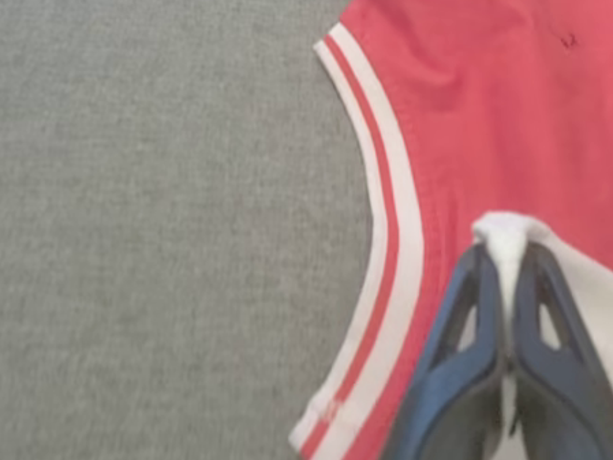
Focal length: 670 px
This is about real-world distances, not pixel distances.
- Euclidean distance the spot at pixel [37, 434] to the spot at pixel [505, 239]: 0.143 m.
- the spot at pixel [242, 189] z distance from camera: 0.220 m.
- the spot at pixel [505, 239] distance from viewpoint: 0.094 m.
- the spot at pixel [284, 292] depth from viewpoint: 0.205 m.
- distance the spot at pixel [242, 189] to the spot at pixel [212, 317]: 0.042 m.
